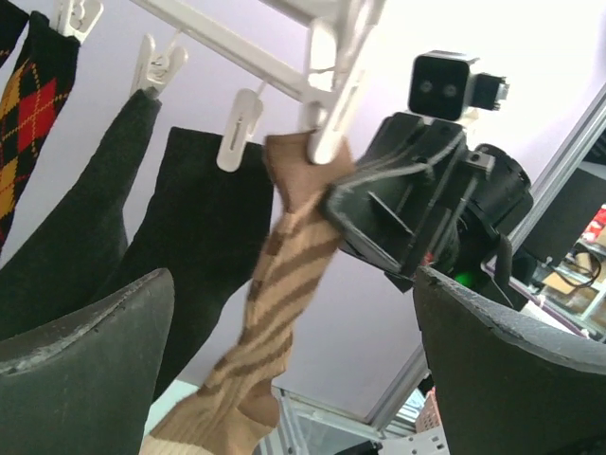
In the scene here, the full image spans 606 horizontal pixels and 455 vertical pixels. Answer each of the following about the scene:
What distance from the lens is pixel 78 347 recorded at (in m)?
0.083

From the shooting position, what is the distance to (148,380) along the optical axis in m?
0.122

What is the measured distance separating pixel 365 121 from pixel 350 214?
469 mm

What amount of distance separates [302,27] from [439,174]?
0.411 metres

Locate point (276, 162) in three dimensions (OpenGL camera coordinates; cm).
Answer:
(-1.2, 2.8, -17.4)

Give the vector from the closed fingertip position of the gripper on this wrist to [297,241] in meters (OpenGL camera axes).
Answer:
(0.001, 0.012, -0.036)

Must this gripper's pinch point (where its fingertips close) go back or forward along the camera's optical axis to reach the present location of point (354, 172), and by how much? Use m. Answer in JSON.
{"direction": "forward", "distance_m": 0.057}

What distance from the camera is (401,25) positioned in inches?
23.68

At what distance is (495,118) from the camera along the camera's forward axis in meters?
0.694

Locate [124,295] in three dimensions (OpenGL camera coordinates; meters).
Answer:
(-0.050, -0.019, -0.114)

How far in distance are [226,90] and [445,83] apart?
367 mm

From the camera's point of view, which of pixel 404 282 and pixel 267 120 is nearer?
pixel 404 282

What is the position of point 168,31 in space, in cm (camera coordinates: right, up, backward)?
(-17.6, 25.5, -52.6)

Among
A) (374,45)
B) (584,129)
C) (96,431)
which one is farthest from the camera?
(584,129)

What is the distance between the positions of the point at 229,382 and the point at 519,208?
26.8cm

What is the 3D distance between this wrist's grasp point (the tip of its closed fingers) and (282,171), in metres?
0.049

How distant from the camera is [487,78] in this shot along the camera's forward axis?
27.3 centimetres

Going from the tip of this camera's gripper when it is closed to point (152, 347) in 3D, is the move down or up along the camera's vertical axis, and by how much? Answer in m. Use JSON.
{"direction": "down", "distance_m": 0.019}

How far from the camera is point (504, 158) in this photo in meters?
0.325

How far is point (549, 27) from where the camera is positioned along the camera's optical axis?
66.3cm

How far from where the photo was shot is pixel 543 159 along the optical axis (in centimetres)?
74.6

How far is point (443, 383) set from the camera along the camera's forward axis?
0.119 metres

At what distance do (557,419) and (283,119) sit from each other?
57.4 centimetres

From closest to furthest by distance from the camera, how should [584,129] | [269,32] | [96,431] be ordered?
[96,431] → [269,32] → [584,129]

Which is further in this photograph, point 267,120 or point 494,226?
point 267,120

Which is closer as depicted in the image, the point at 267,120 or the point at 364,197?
the point at 364,197

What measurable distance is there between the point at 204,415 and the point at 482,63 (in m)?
0.287
